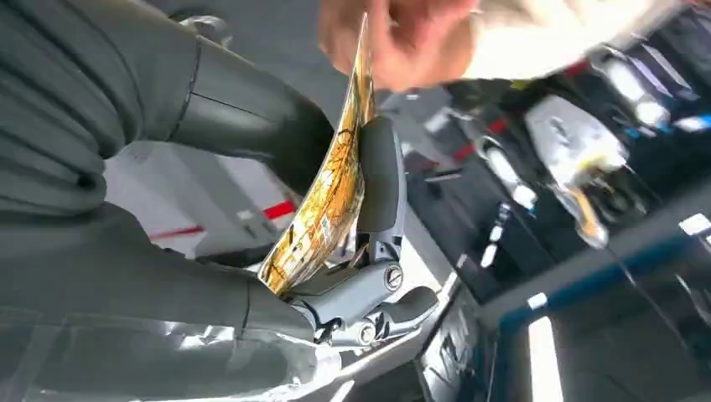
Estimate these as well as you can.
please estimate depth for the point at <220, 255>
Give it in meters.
1.065 meters
